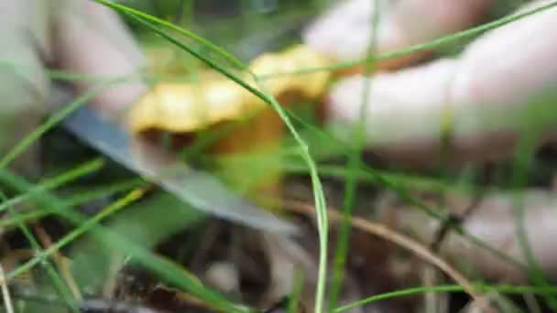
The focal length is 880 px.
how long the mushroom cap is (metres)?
0.051 metres
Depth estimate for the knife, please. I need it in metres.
0.202 metres
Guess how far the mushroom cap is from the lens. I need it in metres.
0.212 metres
